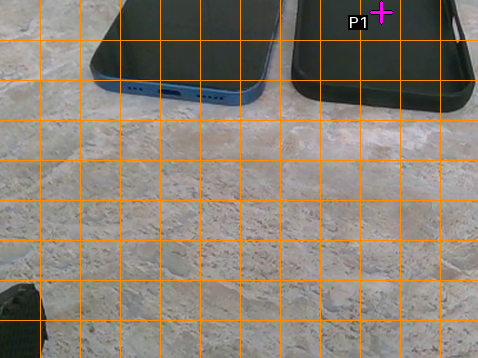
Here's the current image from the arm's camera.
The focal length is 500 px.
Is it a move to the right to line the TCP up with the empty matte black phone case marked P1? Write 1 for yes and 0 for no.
1
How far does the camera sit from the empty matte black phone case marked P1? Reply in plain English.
The camera sees the empty matte black phone case marked P1 at a depth of 9.3 in.
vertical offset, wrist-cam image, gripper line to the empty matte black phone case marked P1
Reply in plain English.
To line the gripper up with the empty matte black phone case marked P1 in its own frame, it must move 0.7 in up.
